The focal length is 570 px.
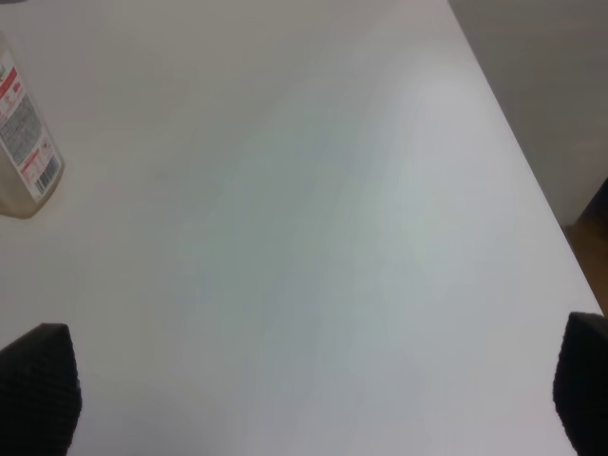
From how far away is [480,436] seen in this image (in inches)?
12.99

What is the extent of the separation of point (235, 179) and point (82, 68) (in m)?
0.20

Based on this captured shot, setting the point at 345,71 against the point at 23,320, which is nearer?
the point at 23,320

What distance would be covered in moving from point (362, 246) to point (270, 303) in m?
0.08

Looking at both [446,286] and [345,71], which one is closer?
[446,286]

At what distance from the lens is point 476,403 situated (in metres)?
0.34

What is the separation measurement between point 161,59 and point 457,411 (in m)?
0.40

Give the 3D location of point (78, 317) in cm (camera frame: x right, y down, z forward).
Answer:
(-14.3, 5.5, 37.0)

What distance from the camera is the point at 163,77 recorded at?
0.52 meters

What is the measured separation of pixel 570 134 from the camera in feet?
3.45

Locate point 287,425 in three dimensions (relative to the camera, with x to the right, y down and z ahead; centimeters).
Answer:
(-0.8, 11.1, 33.1)

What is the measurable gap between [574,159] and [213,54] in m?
0.82

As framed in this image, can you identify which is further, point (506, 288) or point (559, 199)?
point (559, 199)

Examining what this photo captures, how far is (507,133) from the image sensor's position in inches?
19.12

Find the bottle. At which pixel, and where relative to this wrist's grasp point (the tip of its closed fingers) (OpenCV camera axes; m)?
(24, 142), offset (-0.190, -0.090, 0.266)

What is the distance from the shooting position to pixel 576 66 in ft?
3.03

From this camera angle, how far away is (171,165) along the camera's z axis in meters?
0.45

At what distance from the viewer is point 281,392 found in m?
0.34
